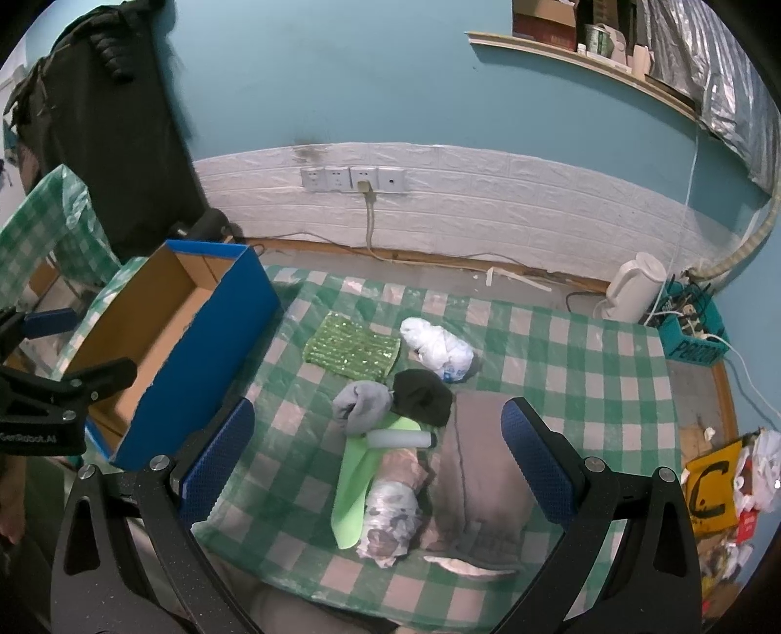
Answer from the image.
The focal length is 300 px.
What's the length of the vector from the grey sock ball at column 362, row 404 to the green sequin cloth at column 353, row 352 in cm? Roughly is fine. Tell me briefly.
Roughly 9 cm.
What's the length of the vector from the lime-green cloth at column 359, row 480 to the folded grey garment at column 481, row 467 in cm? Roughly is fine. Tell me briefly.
Roughly 12 cm.
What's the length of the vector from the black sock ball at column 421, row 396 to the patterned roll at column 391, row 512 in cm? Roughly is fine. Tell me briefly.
Roughly 12 cm.
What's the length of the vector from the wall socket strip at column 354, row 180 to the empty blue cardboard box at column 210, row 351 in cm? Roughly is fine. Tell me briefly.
Roughly 71 cm.
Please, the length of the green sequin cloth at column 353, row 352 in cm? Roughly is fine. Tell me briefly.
About 11 cm, I think.
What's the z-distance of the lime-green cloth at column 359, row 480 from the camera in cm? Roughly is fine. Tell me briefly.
Roughly 27 cm from the viewpoint.
